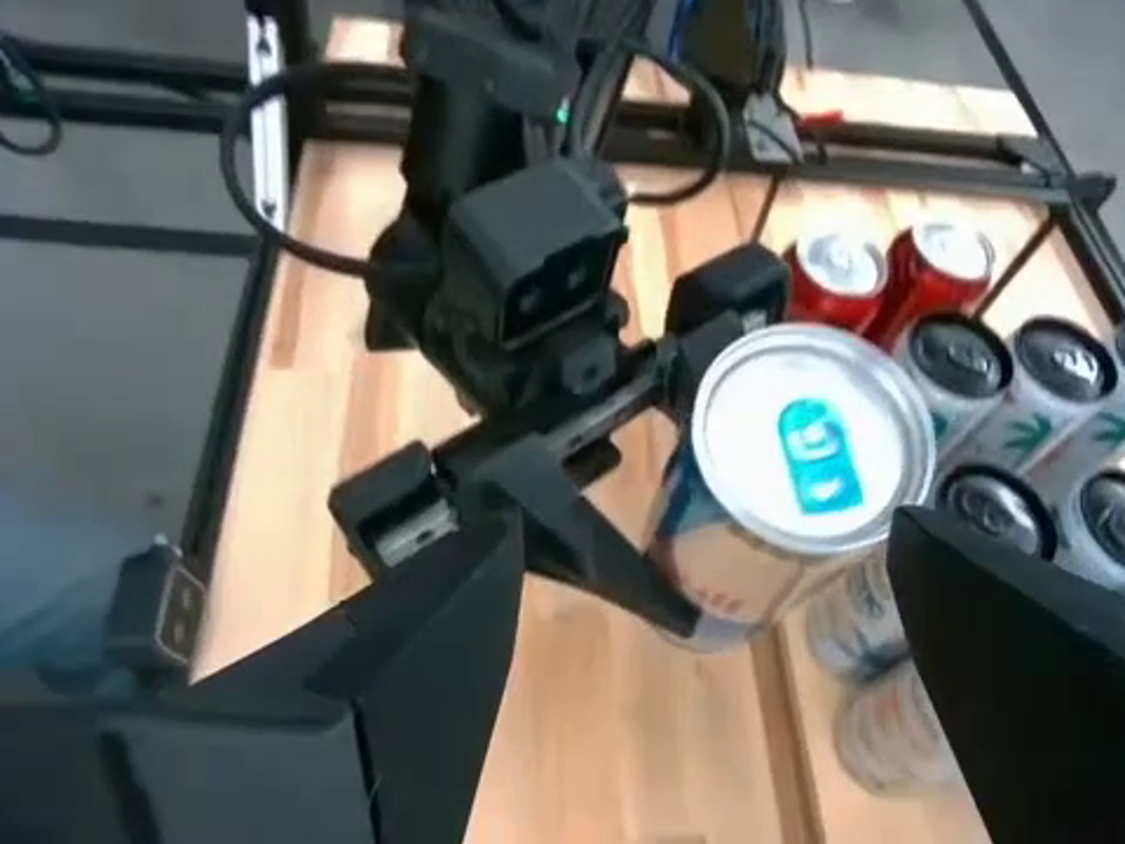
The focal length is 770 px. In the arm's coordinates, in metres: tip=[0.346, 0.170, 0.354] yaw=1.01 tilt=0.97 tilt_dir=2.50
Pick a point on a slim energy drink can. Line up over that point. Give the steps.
Slim energy drink can: pixel (805, 453)
Where the gripper would land: (589, 838)
Offset right in the picture ≈ 0.035 m
Offset up in the picture ≈ 0.054 m
Picture right, in the arm's axes = (cos(yaw), sin(yaw)) = (cos(1.01), sin(1.01)) = (0.532, 0.847)
Picture up, in the arm's axes = (-sin(yaw), cos(yaw)) = (-0.847, 0.532)
Move = offset right · picture right + offset up · picture up = 0.035 · (0.532, 0.847) + 0.054 · (-0.847, 0.532) = (-0.027, 0.058) m
New position = tip + move = (0.346, 0.170) + (-0.027, 0.058) = (0.319, 0.228) m
Length of the move = √((-0.027)² + 0.058²) = 0.064 m
Lined up already (within 0.02 m)? 0.064 ≥ 0.02, so no
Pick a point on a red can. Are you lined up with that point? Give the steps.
Red can: pixel (840, 277)
Where the gripper would land: (589, 838)
Offset right in the picture ≈ 0.120 m
Offset up in the picture ≈ 0.263 m
Picture right, in the arm's axes = (cos(yaw), sin(yaw)) = (cos(1.01), sin(1.01)) = (0.532, 0.847)
Picture up, in the arm's axes = (-sin(yaw), cos(yaw)) = (-0.847, 0.532)
Move = offset right · picture right + offset up · picture up = 0.120 · (0.532, 0.847) + 0.263 · (-0.847, 0.532) = (-0.159, 0.242) m
New position = tip + move = (0.346, 0.170) + (-0.159, 0.242) = (0.187, 0.412) m
Length of the move = √((-0.159)² + 0.242²) = 0.290 m
Lined up (within 0.02 m)? 0.290 ≥ 0.02, so no
